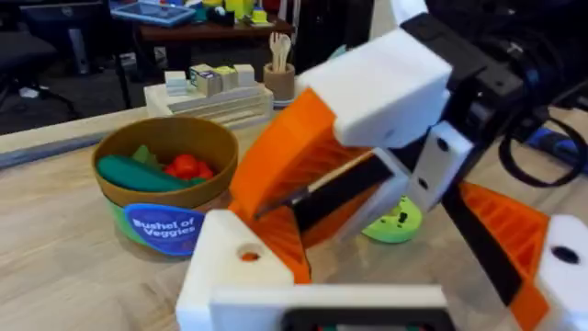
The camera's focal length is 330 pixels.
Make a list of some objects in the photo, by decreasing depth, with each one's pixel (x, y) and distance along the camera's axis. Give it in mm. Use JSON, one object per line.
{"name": "black office chair", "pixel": [23, 55], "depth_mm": 1875}
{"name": "wooden desk", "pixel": [207, 30], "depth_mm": 1418}
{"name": "wooden utensil", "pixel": [274, 38], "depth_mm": 647}
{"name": "wooden utensil", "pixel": [285, 41], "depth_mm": 634}
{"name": "brown cup", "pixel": [281, 85], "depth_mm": 618}
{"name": "small toy block", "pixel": [246, 74], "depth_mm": 571}
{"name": "brown cup", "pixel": [209, 141], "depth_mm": 392}
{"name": "green toy slice", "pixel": [401, 224], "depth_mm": 387}
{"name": "red toy tomato", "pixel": [206, 173], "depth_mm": 373}
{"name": "red toy tomato", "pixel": [186, 166], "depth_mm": 361}
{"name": "green toy slice", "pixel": [143, 155], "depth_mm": 360}
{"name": "wooden desk", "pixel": [64, 264], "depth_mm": 328}

